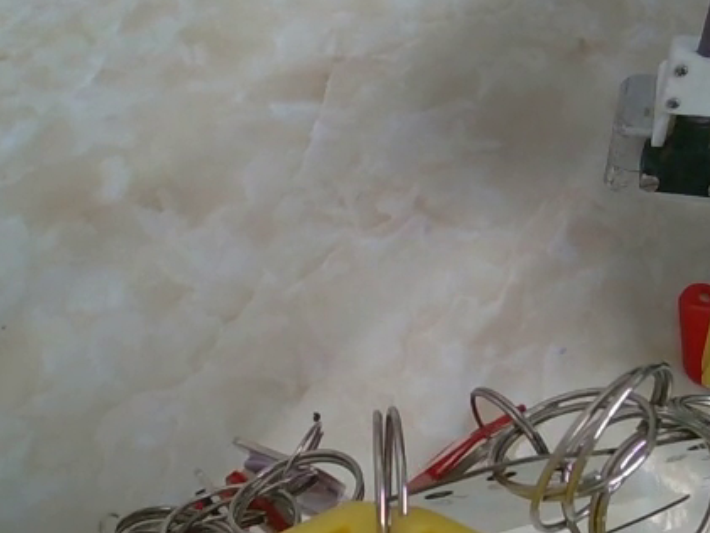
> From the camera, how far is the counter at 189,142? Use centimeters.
Roughly 32.1 cm.
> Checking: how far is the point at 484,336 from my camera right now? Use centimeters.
Roughly 27.5 cm.
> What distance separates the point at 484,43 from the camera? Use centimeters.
Roughly 35.3 cm.
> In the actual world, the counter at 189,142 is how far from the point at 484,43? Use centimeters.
Roughly 16.2 cm.
